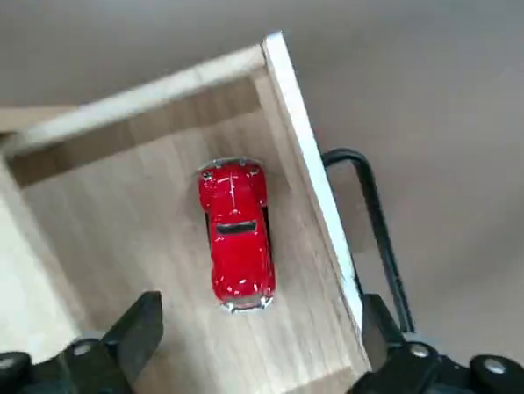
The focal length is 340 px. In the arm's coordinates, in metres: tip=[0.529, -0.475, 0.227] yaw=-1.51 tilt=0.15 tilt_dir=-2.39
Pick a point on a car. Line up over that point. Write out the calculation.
Car: pixel (233, 191)
Spot straight below the gripper: (261, 238)
Error right in the image ~ -0.017 m
Error up in the image ~ 0.031 m
Image right, in the arm's axes = (cos(yaw), sin(yaw)) = (cos(-1.51), sin(-1.51)) = (0.061, -0.998)
Image up, in the arm's axes = (-sin(yaw), cos(yaw)) = (0.998, 0.061)
Move = error right * image right + error up * image up = -0.017 * (0.061, -0.998) + 0.031 * (0.998, 0.061) = (0.030, 0.019) m
Target = tip + move = (0.529, -0.475) + (0.030, 0.019) = (0.559, -0.456) m
Length of the move = sqrt(0.030**2 + 0.019**2) = 0.036 m
Lined up before the move (within 0.02 m)? 0.036 >= 0.02, so no
